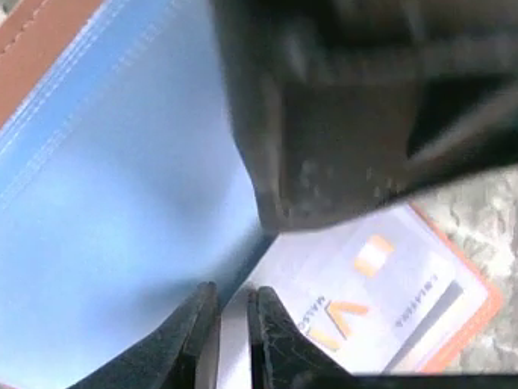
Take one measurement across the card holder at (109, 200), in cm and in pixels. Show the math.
Real size: about 5.5 cm
Edges: (3, 128), (193, 283)
Apparent size = sqrt((193 - 3)^2 + (283 - 128)^2) = 245 px
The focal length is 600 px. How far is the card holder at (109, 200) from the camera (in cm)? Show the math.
Depth = focal length * real size / apparent size = 600 * 5.5 / 245 = 13.5 cm
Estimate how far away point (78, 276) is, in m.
0.14
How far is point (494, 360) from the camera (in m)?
0.20
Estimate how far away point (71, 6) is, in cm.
12.3
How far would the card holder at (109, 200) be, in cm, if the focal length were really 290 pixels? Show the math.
Depth = focal length * real size / apparent size = 290 * 5.5 / 245 = 6.5 cm
